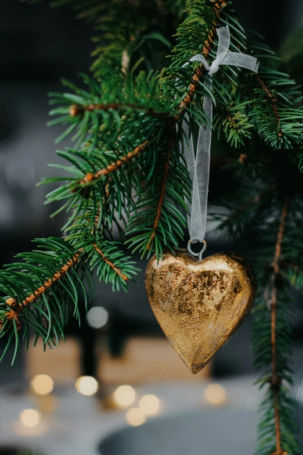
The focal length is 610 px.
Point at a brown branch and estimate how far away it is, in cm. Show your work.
Location: (161, 195)
Endpoints: (150, 249), (172, 138)
Span in pixels = √((172 − 150)² + (249 − 138)²) = 113 px
Real span ≈ 6.2 cm
Depth = focal length × real span / span in pixels = 610 × 6.2 / 113 = 33.5 cm
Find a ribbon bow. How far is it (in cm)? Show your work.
Location: (205, 137)
Endpoints: (189, 250), (227, 25)
Span in pixels = √((227 − 189)² + (250 − 25)²) = 228 px
Real span ≈ 13.1 cm
Depth = focal length × real span / span in pixels = 610 × 13.1 / 228 = 35.0 cm
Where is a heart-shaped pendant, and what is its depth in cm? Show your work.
Location: (199, 301)
Endpoints: (187, 365), (209, 257)
Span in pixels = √((209 − 187)² + (365 − 257)²) = 110 px
Real span ≈ 6.4 cm
Depth = focal length × real span / span in pixels = 610 × 6.4 / 110 = 35.5 cm
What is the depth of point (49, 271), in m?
0.324
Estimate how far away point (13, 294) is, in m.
0.311
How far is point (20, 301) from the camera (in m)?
0.312
